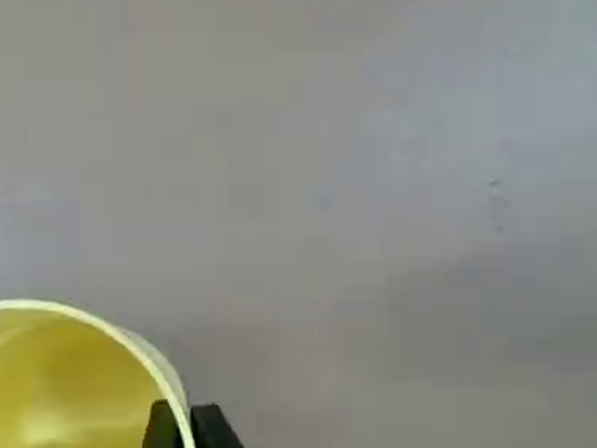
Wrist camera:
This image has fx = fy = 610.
**Would you say pixel 253,141 sits under 49 cm away from the camera? Format: JSON**
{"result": true}

**Give me the depth of pixel 398,87. Give it in centimetres. Format: JSON**
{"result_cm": 39.1}

**At what distance from the camera does pixel 308,226 appear (centimetres)? Format: JSON**
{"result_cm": 39.1}

**What is the distance between pixel 455,283 and pixel 398,87, measured point to point (centimetres)? Format: JSON**
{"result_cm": 12.7}

**Would pixel 455,283 be more than 30 cm from the camera in this shot? Format: JSON**
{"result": true}

**Estimate, in the real 3D scene, the distance from pixel 253,141 to pixel 266,237. Give it in centimetres. Format: JSON**
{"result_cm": 6.2}

